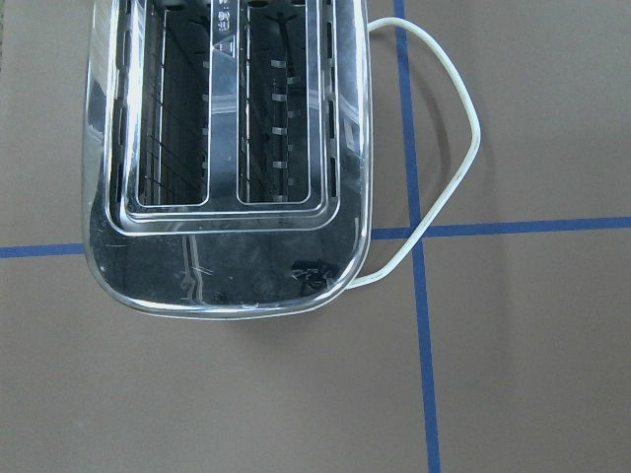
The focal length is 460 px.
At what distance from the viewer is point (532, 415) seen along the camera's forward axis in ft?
1.268

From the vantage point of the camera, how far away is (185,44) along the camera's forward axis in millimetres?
332

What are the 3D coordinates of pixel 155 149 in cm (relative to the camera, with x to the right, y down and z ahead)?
(-9.4, -5.2, 26.8)

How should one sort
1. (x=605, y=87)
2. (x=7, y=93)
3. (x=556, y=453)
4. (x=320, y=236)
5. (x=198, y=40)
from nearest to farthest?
(x=320, y=236), (x=198, y=40), (x=556, y=453), (x=605, y=87), (x=7, y=93)

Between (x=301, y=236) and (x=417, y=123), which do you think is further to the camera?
(x=417, y=123)

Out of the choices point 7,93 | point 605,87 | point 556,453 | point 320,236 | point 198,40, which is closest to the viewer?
point 320,236

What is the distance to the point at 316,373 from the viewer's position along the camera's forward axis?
40.0cm

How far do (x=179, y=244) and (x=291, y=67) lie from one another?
7.05 inches

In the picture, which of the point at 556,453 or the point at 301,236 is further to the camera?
the point at 556,453

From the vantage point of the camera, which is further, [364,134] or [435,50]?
[435,50]

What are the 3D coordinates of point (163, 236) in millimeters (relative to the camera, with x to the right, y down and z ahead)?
(-78, -1, 234)

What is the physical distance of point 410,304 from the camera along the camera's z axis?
0.405 meters

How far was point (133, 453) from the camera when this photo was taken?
1.306 ft

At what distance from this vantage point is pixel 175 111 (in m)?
0.305

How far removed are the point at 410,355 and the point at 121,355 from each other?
25.7cm

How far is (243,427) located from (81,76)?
0.369 metres

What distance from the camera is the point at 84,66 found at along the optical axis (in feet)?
1.481

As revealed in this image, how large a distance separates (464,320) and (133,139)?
0.993ft

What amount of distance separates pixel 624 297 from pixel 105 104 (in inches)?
16.87

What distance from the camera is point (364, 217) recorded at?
234 millimetres

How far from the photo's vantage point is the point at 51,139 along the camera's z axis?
44.2cm

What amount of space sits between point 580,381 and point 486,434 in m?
0.092

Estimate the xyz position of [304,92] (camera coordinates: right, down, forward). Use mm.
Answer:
(-9, -110, 342)
